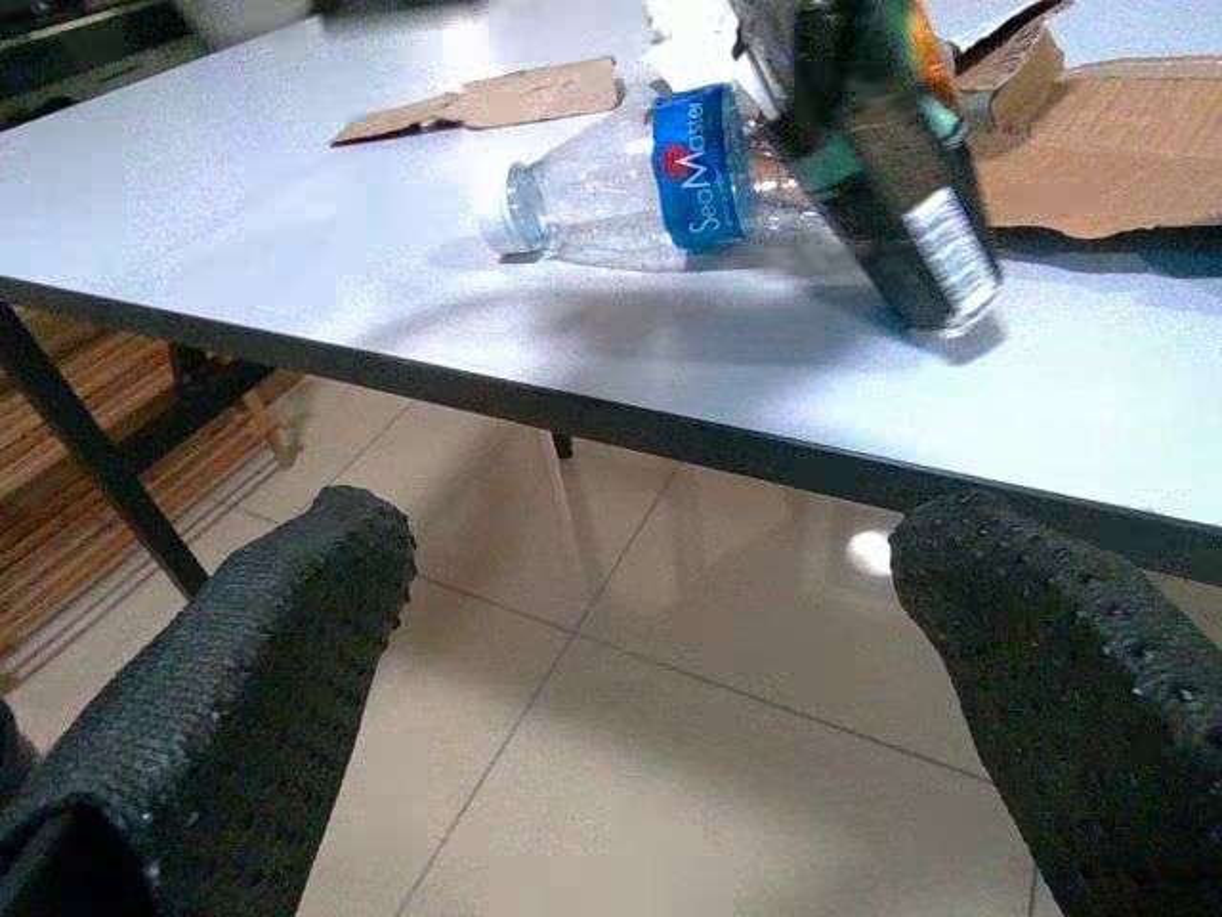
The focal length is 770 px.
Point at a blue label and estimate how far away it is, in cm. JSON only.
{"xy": [667, 182], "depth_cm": 24.0}
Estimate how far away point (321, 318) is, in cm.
27.7
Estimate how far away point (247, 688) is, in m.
0.061
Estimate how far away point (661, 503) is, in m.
1.111
